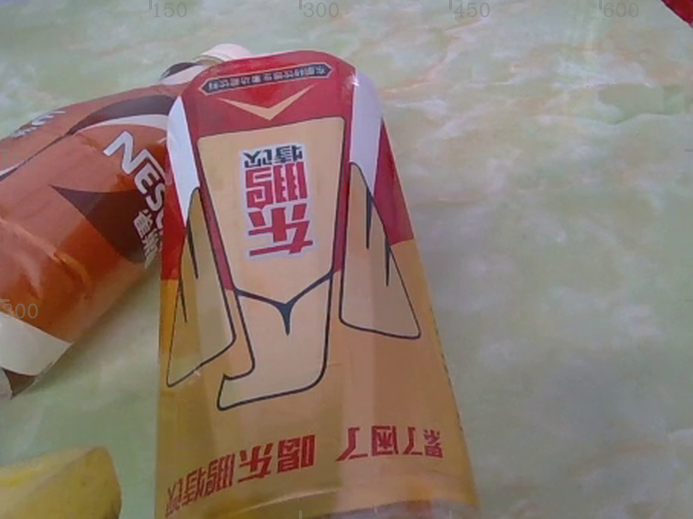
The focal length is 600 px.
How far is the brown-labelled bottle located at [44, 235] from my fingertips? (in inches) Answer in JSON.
{"estimate_in": 4.7}
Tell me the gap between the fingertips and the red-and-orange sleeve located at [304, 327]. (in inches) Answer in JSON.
{"estimate_in": 1.5}
